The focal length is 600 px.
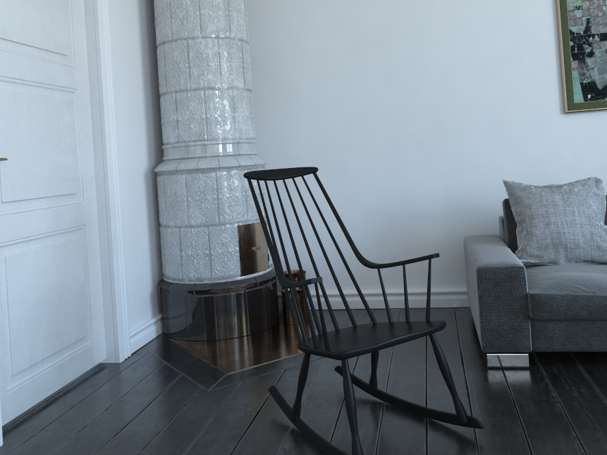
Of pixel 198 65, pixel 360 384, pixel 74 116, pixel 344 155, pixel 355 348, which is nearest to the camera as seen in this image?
pixel 355 348

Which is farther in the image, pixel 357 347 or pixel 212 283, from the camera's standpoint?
pixel 212 283

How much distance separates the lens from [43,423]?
2665mm

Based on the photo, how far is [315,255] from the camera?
13.8ft

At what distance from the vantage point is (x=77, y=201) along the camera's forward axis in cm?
314

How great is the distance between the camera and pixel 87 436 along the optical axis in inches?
98.9

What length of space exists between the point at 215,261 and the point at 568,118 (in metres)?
2.38

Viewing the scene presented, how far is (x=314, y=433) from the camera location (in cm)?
231

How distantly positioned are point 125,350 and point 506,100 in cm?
277

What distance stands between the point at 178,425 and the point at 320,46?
257cm

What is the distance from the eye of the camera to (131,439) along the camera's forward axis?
2.46 metres

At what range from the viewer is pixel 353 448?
206 cm

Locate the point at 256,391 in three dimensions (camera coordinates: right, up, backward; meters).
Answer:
(-0.21, -0.74, -2.86)

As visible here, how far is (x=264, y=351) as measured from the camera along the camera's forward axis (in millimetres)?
3410

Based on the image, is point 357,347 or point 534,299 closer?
point 357,347

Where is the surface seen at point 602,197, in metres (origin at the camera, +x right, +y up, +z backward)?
(1.65, 0.16, -3.32)

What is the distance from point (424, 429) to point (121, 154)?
2206mm

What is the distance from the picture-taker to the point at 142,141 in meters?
3.73

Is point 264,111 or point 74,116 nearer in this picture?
point 74,116

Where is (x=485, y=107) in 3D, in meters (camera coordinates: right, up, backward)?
(1.19, 0.78, -3.85)

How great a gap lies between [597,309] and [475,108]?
1.60 meters

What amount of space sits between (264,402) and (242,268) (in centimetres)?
112

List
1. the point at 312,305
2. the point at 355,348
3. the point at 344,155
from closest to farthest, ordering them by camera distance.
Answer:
the point at 355,348, the point at 312,305, the point at 344,155
